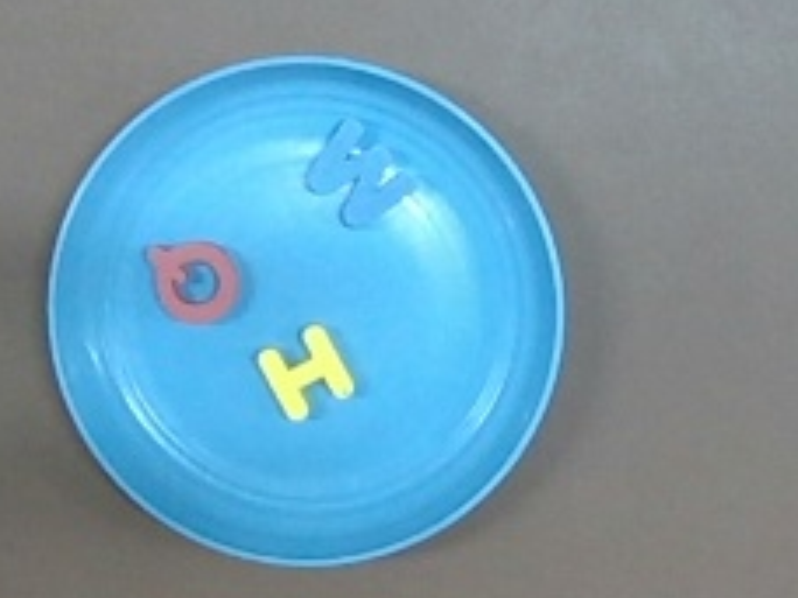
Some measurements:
In reality, the blue plate is 19.7 centimetres wide.
Looking through the camera, the blue plate is about 53.5 centimetres away.
